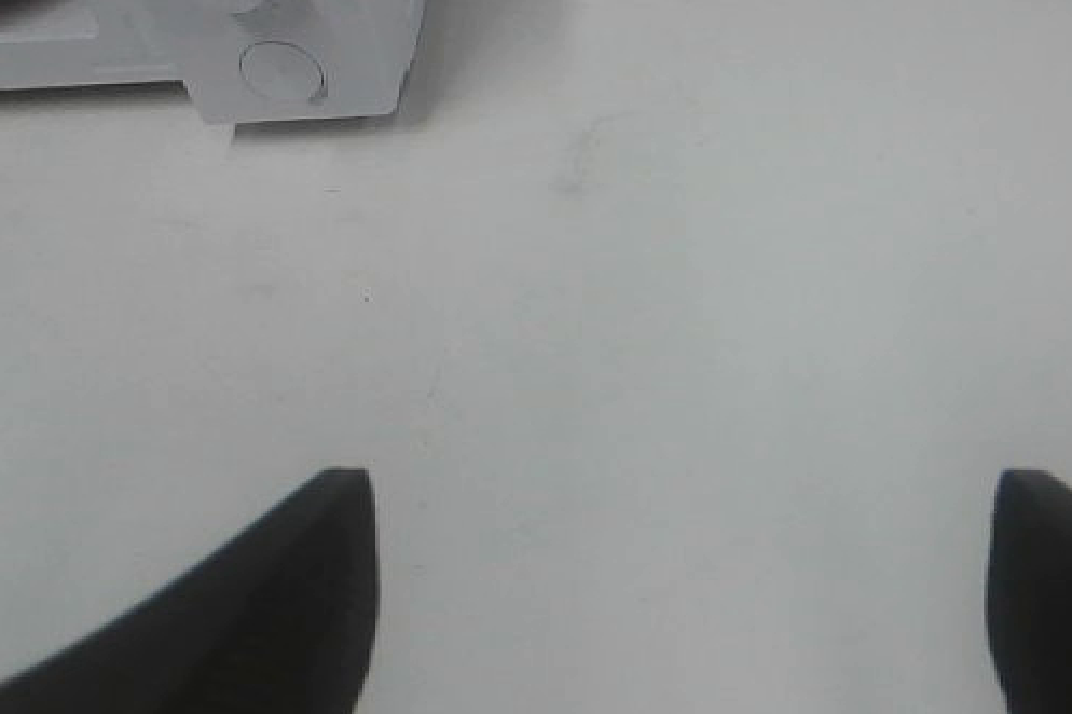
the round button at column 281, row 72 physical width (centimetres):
4
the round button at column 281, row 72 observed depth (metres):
0.50
